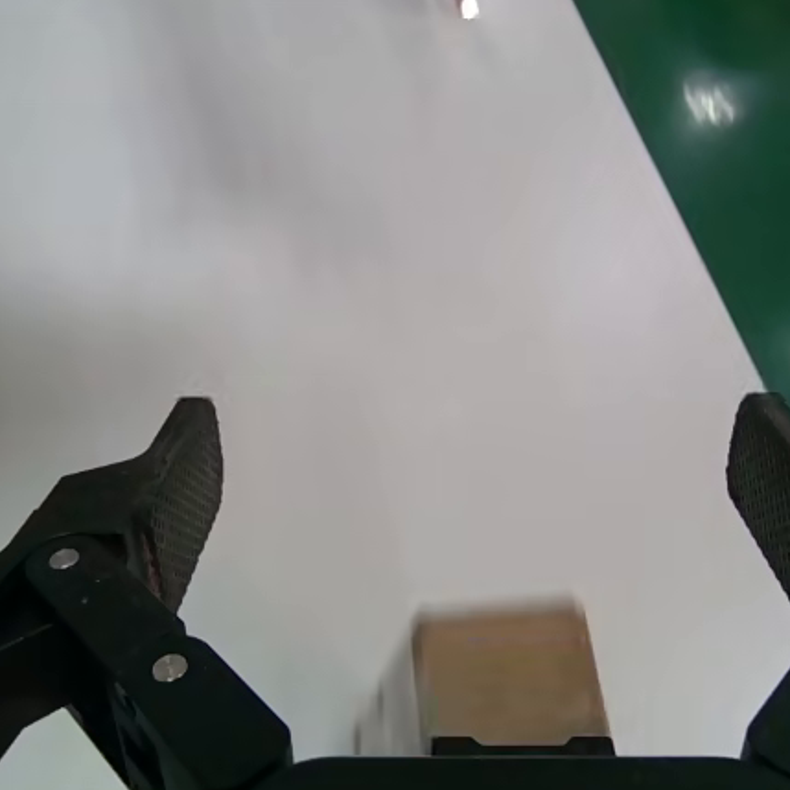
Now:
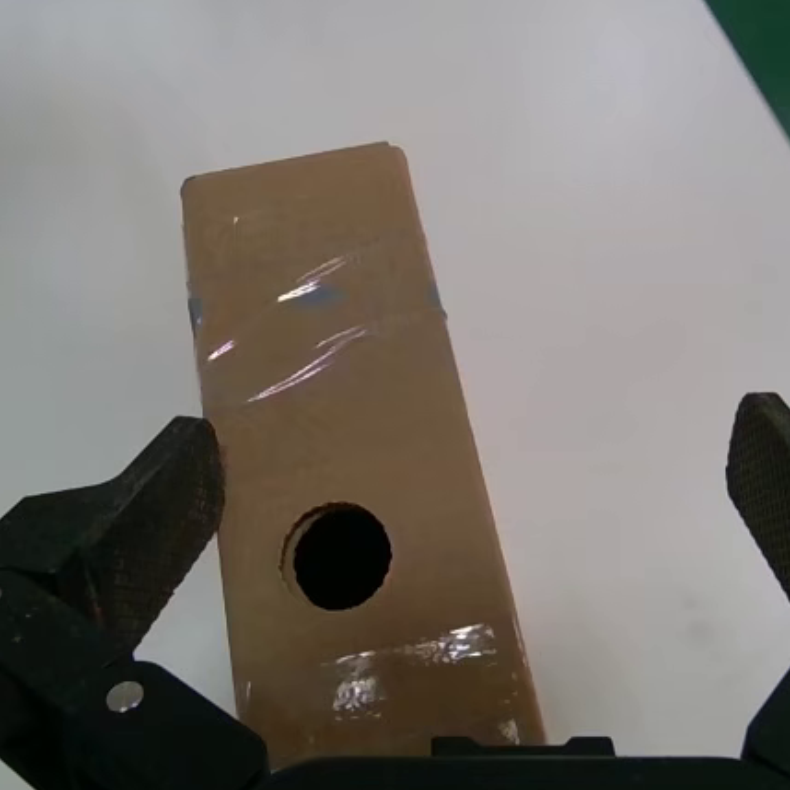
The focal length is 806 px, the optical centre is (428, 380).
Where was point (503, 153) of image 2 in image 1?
[531, 476]
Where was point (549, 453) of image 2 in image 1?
hidden
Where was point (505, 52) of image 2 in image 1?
[538, 381]
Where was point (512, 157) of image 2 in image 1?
[539, 480]
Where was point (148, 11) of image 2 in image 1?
[234, 311]
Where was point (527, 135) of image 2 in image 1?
[553, 460]
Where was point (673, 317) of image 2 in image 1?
[672, 648]
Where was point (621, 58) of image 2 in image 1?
[636, 396]
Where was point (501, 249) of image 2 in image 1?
[525, 568]
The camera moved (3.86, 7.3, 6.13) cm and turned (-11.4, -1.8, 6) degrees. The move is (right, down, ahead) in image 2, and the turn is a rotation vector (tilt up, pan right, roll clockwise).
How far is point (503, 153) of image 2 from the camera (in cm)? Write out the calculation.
Same point in image 1: (531, 476)
Lens distortion: small
Without the rotation = (531, 476) rotated by (11.4, 1.8, -6) degrees = (558, 303)
Shift in y = 303 - 153 = 150 px
Pixels from centre = 303 - 380 = -77 px
Depth = (focal length * move down - pixels from centre * move ahead) / shift = (806 * 7.3 - (-77) * 6.13) / 150 = (5883.8 - (-472.01)) / 150 = 6355.81 / 150 = 42.4 cm
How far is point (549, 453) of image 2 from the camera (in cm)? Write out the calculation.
Same point in image 1: hidden, so can't triangulate
Depth by eye: about 36.6 cm
